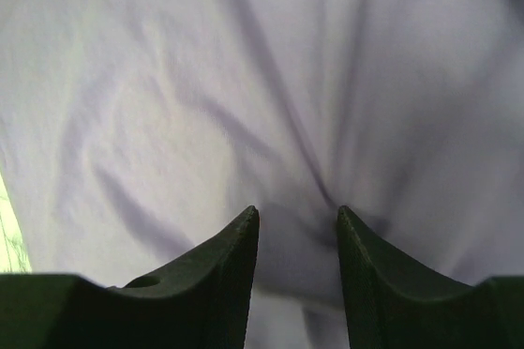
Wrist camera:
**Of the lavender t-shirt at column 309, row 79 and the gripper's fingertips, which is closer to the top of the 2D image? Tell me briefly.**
The lavender t-shirt at column 309, row 79 is closer to the top edge than the gripper's fingertips.

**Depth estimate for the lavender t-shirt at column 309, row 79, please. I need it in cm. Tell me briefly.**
16.0 centimeters.

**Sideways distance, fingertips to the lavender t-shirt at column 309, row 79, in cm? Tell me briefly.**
About 0.5 centimeters to the right.

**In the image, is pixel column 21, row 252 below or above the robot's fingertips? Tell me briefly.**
In the image, pixel column 21, row 252 is below the robot's fingertips.

